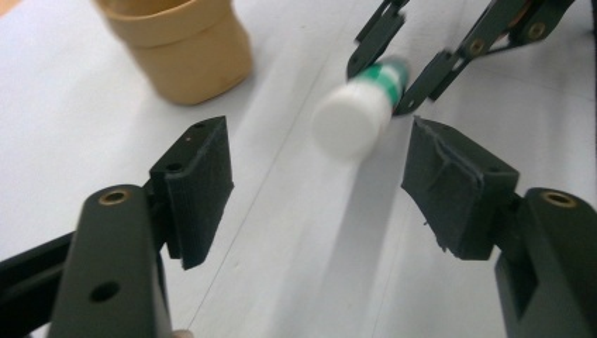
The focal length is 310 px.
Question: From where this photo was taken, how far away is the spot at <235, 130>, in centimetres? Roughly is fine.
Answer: 22 centimetres

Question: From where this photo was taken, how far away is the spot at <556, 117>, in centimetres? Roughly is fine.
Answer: 22 centimetres

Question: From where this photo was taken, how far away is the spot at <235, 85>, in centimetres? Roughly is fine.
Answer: 24 centimetres

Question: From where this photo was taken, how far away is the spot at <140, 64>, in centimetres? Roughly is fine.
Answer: 20 centimetres

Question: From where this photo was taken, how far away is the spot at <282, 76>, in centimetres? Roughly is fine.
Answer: 24 centimetres

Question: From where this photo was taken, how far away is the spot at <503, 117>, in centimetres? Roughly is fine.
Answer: 22 centimetres

